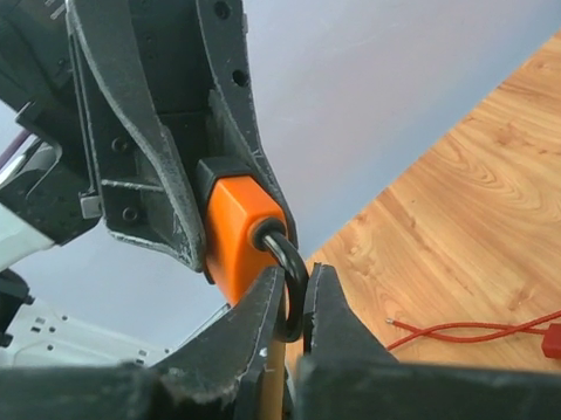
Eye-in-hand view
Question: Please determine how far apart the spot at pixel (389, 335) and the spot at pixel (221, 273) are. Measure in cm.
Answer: 47.8 cm.

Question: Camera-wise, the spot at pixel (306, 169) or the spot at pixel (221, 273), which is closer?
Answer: The spot at pixel (221, 273).

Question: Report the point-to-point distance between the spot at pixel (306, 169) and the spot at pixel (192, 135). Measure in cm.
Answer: 59.1 cm.

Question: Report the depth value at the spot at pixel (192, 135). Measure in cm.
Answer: 22.9 cm.

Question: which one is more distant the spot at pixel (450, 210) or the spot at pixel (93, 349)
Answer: The spot at pixel (450, 210).

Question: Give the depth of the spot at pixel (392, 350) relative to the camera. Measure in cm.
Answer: 58.3 cm.

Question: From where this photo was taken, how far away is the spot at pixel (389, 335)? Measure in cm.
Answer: 60.2 cm.

